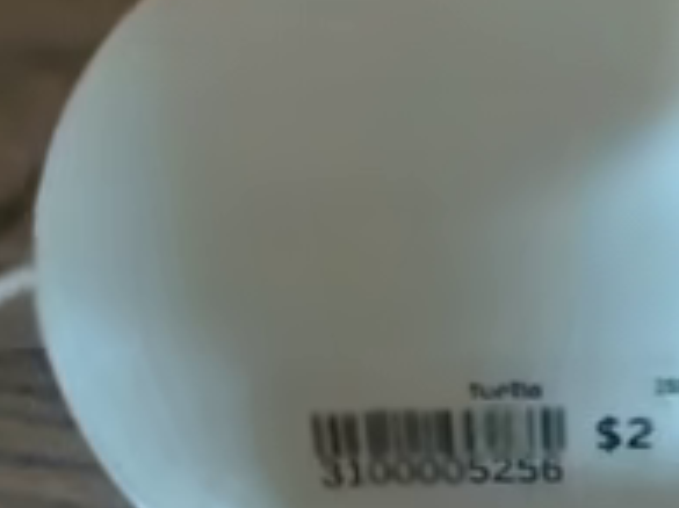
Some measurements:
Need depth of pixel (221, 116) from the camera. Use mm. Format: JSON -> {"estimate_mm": 64}
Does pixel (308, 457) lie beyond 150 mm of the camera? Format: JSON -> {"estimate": false}
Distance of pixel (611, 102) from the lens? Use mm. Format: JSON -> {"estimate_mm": 60}
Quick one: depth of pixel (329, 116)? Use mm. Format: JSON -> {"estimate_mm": 63}
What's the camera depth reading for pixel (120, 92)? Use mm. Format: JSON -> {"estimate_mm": 65}
